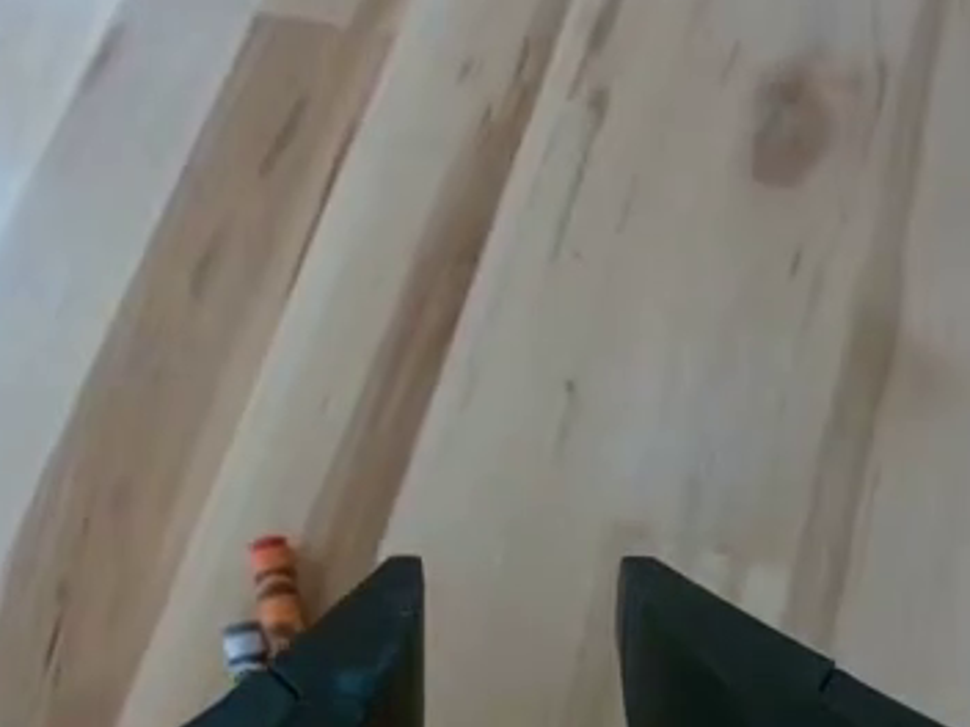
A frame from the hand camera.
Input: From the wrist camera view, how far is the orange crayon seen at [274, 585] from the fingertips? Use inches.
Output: 4.2
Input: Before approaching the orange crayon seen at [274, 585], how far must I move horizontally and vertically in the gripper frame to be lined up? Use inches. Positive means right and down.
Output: -2.0, 1.7
